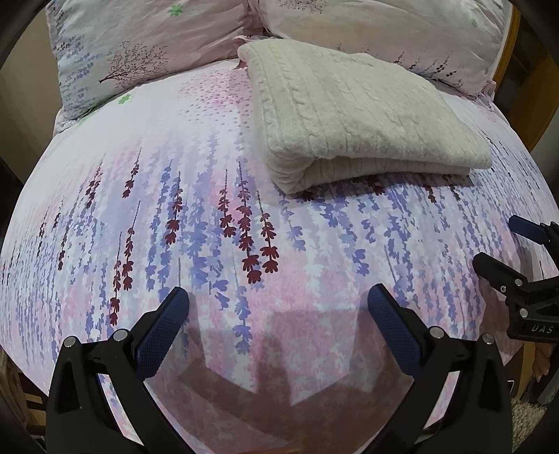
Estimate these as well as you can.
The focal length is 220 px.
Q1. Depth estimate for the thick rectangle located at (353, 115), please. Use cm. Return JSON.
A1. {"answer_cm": 10.4}

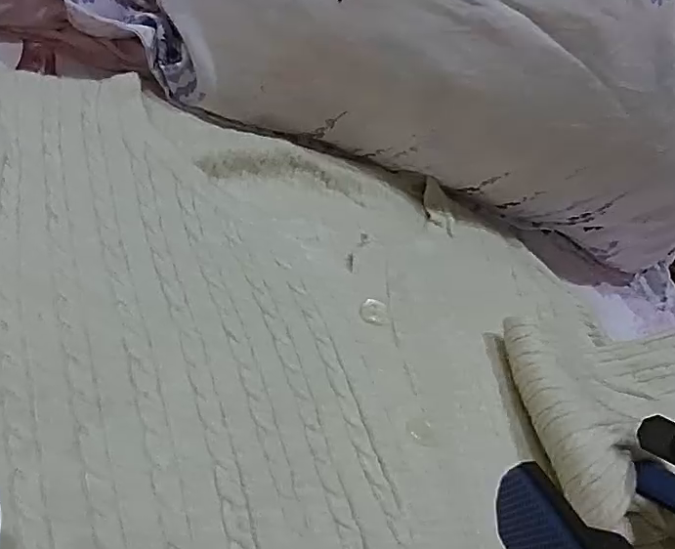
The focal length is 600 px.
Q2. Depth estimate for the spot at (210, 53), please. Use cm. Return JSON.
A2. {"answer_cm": 27.1}

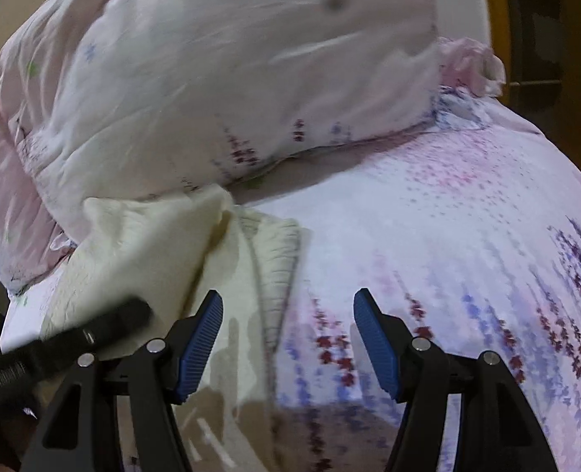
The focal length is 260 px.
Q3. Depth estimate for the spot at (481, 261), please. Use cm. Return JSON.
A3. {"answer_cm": 14.1}

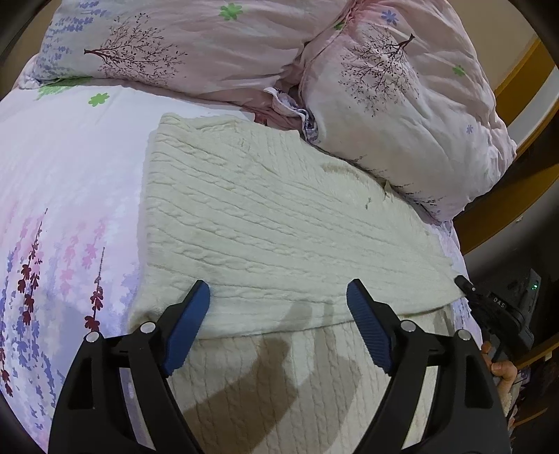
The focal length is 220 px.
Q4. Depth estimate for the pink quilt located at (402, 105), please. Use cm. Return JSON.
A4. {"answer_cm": 21.8}

